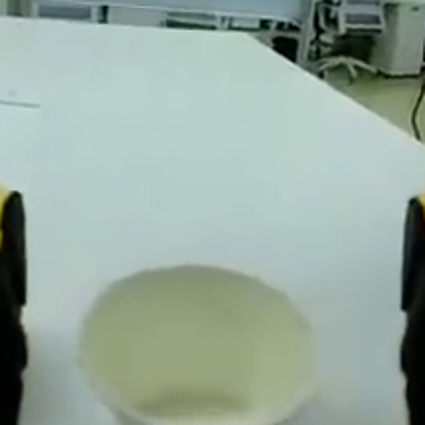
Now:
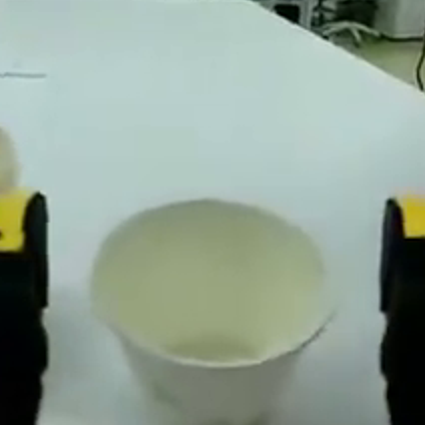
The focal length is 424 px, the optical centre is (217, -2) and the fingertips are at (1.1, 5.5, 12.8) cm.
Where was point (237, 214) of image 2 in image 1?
[223, 279]
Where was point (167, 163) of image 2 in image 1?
[156, 207]
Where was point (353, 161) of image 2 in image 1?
[345, 212]
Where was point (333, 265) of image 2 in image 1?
[321, 335]
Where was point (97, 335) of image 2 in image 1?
[83, 387]
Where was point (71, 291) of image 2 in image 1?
[58, 340]
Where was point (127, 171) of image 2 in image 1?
[116, 213]
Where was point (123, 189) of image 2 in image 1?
[111, 232]
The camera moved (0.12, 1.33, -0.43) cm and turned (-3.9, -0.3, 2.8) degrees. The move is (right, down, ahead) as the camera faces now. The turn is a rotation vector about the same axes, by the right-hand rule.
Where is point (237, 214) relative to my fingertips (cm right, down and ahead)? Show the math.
Match in image 1: (223, 279)
Lens distortion: too large to triangulate
Depth ≈ 12.9 cm
Right of the camera ≈ 0.7 cm
Down from the camera ≈ 7.2 cm
Offset = (right, down, depth) − fingertips = (0.7, 7.2, 12.9) − (1.1, 5.5, 12.8) = (-0.4, 1.7, 0.1) cm
Would the fingertips close on that exact spot? maybe
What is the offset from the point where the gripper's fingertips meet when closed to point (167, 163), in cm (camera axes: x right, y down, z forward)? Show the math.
Match in image 1: (156, 207)
Lens distortion: too large to triangulate
Depth ≈ 30.9 cm
Right of the camera ≈ -3.9 cm
Down from the camera ≈ 12.8 cm
Offset = (right, down, depth) − fingertips = (-3.9, 12.8, 30.9) − (1.1, 5.5, 12.8) = (-5.0, 7.3, 18.1) cm
Would the fingertips close on that exact spot? no
